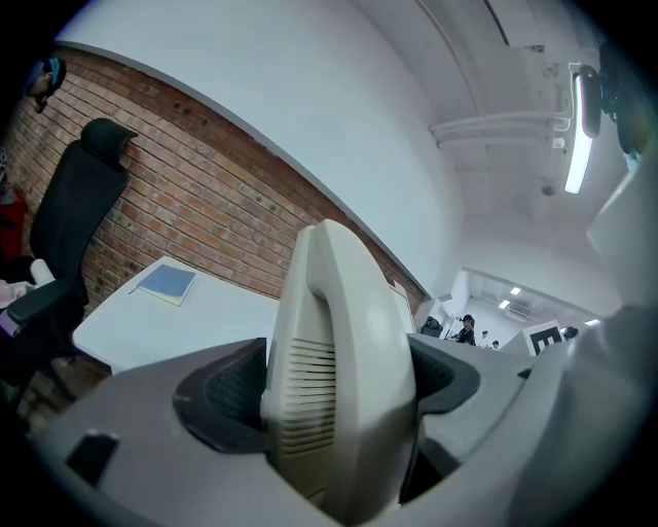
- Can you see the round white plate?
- no
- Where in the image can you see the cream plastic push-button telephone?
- (344, 351)
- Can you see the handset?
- yes
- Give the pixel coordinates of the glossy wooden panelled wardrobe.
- not visible
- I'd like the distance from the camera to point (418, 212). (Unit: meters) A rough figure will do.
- 1.32 metres
